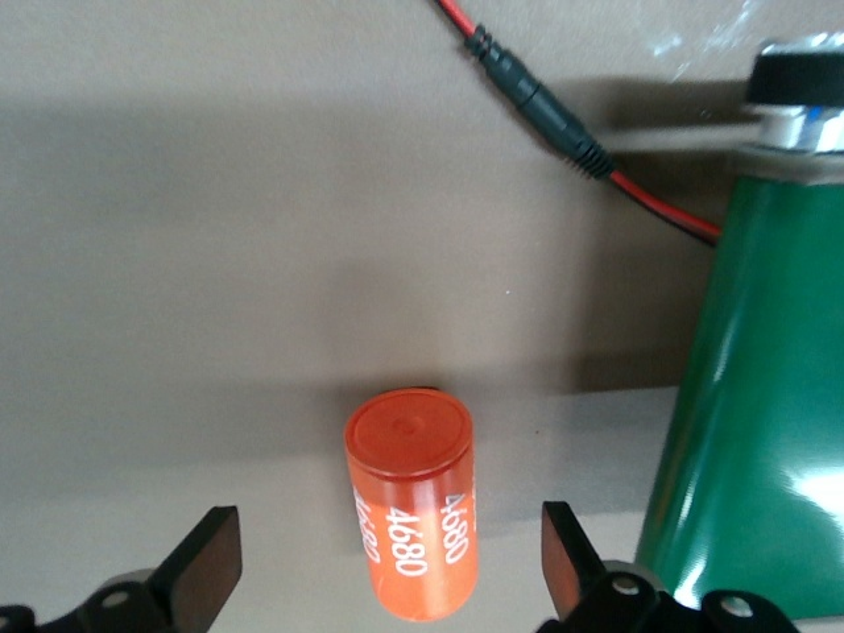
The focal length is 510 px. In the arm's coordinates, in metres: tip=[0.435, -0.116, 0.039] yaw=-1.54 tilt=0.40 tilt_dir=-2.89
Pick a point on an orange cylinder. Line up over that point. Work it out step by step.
Orange cylinder: at (409, 438)
Going straight down, the gripper lands at: (393, 498)
Offset right in the image ≈ 0.006 m
Offset up in the image ≈ 0.012 m
Image right, in the arm's axes = (cos(yaw), sin(yaw)) = (cos(-1.54), sin(-1.54)) = (0.031, -1.000)
Image up, in the arm's axes = (-sin(yaw), cos(yaw)) = (1.000, 0.031)
Move = offset right × image right + offset up × image up = 0.006 × (0.031, -1.000) + 0.012 × (1.000, 0.031) = (0.012, -0.006) m
Goal = tip + move = (0.435, -0.116) + (0.012, -0.006) = (0.447, -0.122) m
Distance to move = √(0.012² + (-0.006)²) = 0.013 m
Lined up before moving (within 0.02 m)? 0.013 < 0.02, so yes
